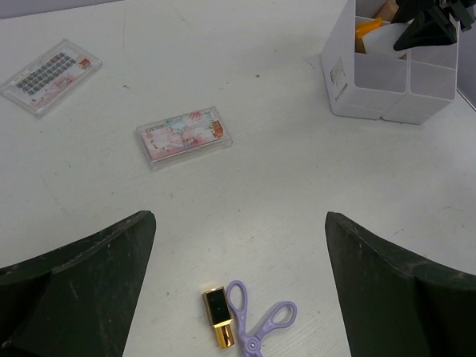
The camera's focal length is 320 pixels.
### How far is the black-and-gold square lipstick tube @ [216, 302] from the end of the gripper fingers (centimetres)?
The black-and-gold square lipstick tube @ [216, 302] is 22.2 centimetres away.

### Which way is the purple eyelash curler @ [251, 342] from the fingertips, left or right, and how far (centimetres)?
Looks like 0.7 centimetres right.

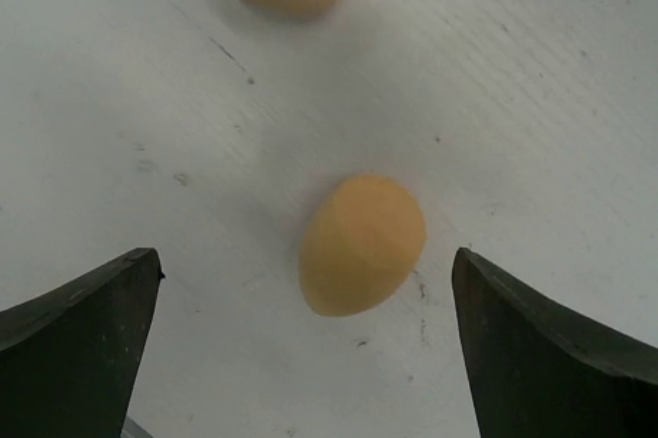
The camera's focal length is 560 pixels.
### How far is the beige teardrop sponge @ [364, 241] from the end of the gripper fingers (centimetres)?
The beige teardrop sponge @ [364, 241] is 4.5 centimetres away.

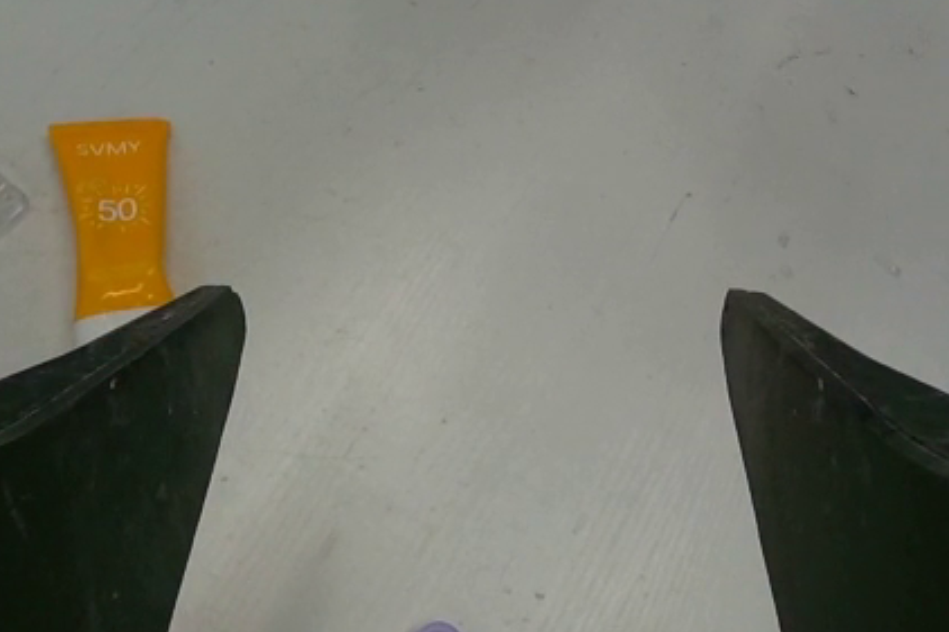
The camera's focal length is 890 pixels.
### How far is the scissors @ [439, 630] from the end of the gripper fingers (centimetres)?
The scissors @ [439, 630] is 20.1 centimetres away.

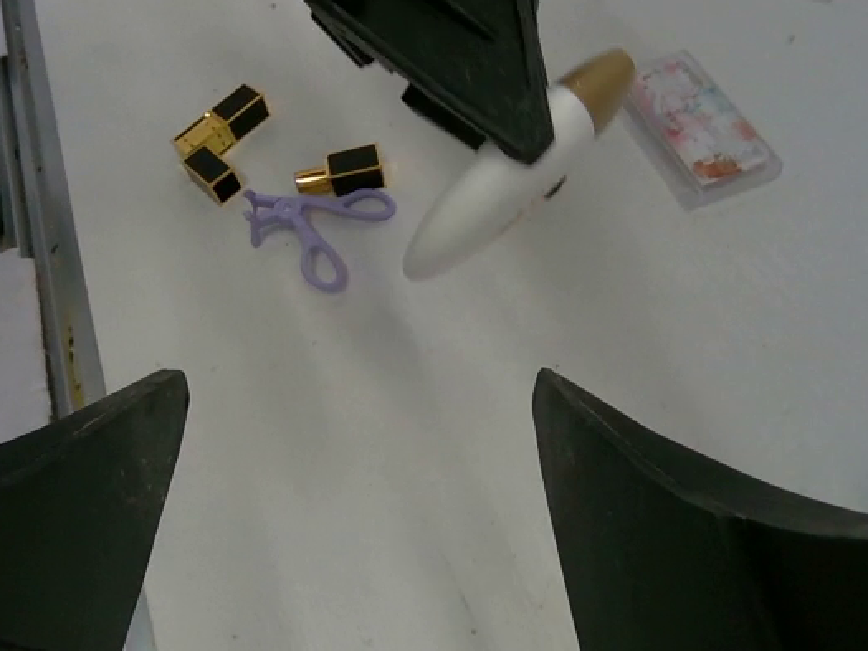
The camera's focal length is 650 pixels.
### How far is the bottle @ [496, 190] from the end of the gripper fingers (centimetres)?
The bottle @ [496, 190] is 8.8 centimetres away.

